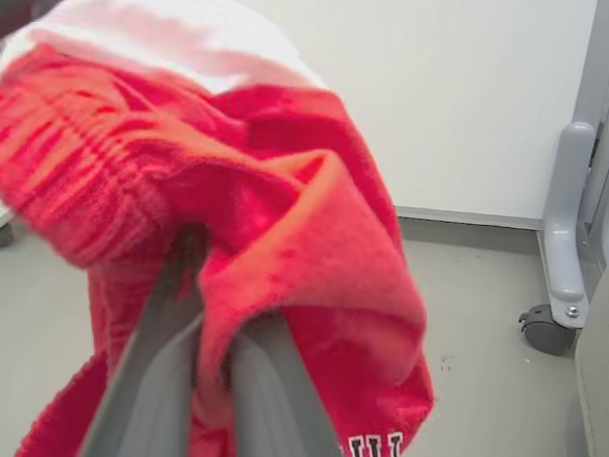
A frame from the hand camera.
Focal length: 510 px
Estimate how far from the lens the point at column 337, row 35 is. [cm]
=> Approx. 74.3 cm.
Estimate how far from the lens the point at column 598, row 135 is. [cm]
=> Approx. 75.2 cm.
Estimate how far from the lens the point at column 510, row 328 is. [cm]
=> Approx. 76.5 cm.
